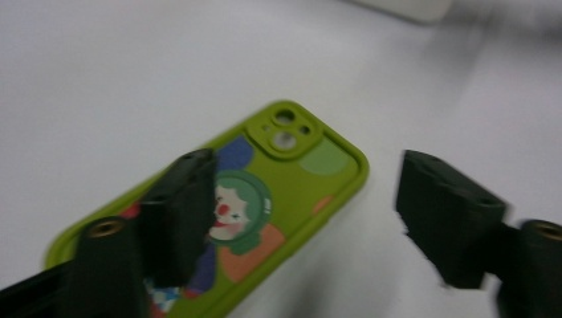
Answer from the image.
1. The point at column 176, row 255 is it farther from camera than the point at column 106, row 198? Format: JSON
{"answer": false}
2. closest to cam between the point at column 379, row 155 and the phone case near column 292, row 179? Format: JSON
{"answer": "phone case near column 292, row 179"}
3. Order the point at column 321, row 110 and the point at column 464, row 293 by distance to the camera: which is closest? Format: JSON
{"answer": "point at column 464, row 293"}
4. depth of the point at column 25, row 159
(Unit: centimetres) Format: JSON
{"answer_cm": 16.3}
